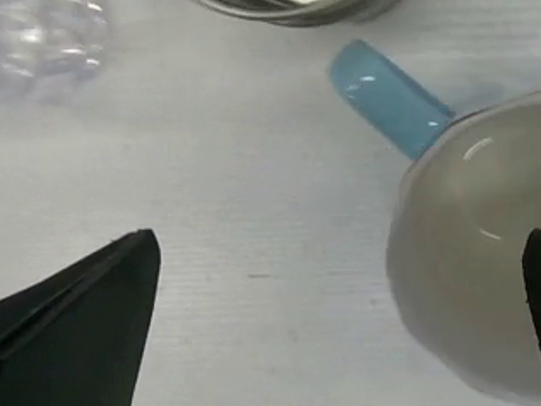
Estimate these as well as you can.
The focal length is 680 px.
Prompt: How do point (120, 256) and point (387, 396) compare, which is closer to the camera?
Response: Point (120, 256).

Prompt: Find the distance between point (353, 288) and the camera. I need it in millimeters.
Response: ~291 millimetres.

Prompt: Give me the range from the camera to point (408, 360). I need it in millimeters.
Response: ~293 millimetres.

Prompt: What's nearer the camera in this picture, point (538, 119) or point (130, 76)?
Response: Point (538, 119).

